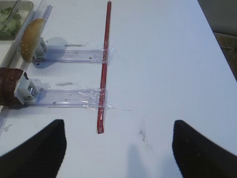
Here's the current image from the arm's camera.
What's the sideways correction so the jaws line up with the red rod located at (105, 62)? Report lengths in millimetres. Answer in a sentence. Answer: That's 28 millimeters to the left.
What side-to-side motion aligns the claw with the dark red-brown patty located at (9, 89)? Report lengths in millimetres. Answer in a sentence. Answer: It's 170 millimeters to the left.
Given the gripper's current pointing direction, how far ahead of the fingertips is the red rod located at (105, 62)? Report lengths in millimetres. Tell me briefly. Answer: 283 millimeters in the pointing direction.
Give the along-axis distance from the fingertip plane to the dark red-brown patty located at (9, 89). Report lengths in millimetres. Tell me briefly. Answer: 163 millimeters ahead.
